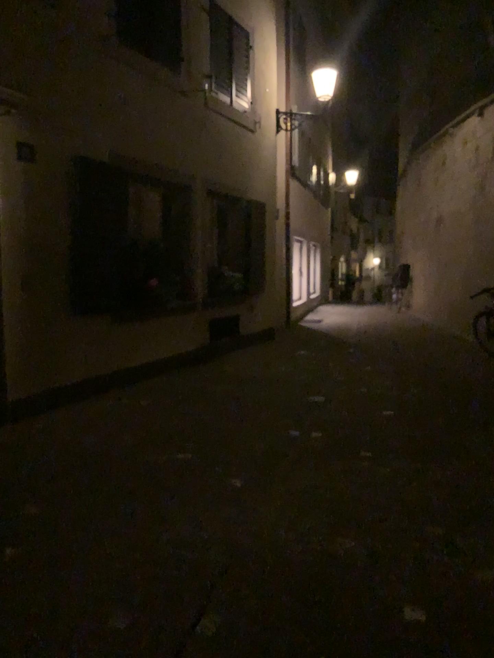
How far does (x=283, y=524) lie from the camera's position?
3170 mm

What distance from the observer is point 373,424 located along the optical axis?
4.97m

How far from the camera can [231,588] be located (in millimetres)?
2578

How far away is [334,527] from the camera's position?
3.12 meters

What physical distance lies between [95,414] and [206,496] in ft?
5.93

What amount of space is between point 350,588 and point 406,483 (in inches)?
50.3

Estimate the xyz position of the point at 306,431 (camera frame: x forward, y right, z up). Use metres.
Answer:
(4.84, 0.53, -0.96)

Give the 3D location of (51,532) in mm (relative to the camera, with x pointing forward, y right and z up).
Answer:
(2992, -1050, -1136)

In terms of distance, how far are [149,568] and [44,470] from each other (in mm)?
1377

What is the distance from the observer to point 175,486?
11.9ft

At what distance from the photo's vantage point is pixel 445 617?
7.58 feet

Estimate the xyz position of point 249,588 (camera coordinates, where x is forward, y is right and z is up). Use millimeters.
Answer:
(2576, 17, -1241)

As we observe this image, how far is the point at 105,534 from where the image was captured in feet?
9.82

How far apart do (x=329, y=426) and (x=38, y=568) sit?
2894 mm

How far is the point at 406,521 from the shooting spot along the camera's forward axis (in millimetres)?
3146

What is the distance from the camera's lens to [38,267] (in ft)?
16.2

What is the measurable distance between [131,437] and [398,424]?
233 cm
